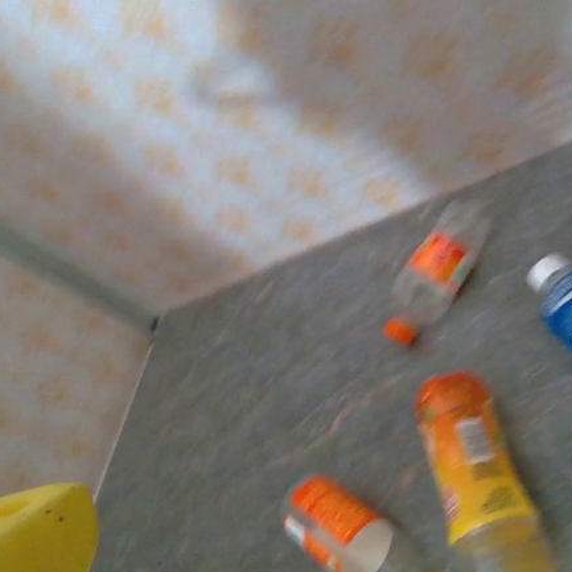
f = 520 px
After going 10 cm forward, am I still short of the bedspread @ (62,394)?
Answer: Not in view.
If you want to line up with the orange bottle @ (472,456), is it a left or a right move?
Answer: right
